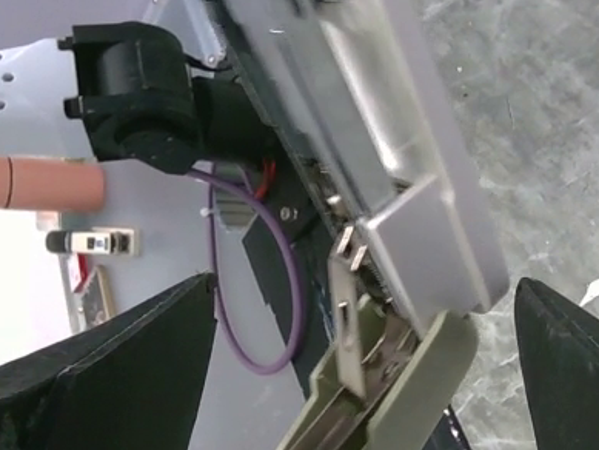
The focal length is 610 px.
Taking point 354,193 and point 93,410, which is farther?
point 354,193

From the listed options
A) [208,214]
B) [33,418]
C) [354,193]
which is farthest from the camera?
[208,214]

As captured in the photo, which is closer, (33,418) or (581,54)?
(33,418)

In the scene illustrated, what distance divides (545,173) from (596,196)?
0.031 m

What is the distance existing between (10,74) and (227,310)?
0.251 metres

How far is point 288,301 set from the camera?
0.464 m

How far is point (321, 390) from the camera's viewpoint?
0.146 metres

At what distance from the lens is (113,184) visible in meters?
0.780

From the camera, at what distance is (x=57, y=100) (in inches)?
15.11

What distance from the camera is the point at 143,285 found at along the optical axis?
689 mm

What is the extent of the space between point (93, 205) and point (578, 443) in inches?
30.37

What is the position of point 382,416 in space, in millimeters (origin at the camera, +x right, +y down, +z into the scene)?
(19, 43, 134)

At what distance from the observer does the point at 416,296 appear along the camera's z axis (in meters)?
0.134

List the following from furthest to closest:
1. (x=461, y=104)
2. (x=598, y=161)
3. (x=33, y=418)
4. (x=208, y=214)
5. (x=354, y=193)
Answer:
(x=208, y=214), (x=461, y=104), (x=598, y=161), (x=354, y=193), (x=33, y=418)

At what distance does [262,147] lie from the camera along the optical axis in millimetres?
465

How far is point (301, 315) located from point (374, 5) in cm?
34.8

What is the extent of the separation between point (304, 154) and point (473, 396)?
0.247 meters

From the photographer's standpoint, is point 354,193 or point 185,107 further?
point 185,107

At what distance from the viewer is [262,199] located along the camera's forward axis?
1.606 feet

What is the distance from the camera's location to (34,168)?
75.3cm

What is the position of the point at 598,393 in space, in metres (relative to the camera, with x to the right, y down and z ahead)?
(0.044, 0.025, 0.085)

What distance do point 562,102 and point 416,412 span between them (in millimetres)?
207

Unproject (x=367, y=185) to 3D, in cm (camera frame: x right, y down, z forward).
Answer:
(1.4, -0.8, 12.3)
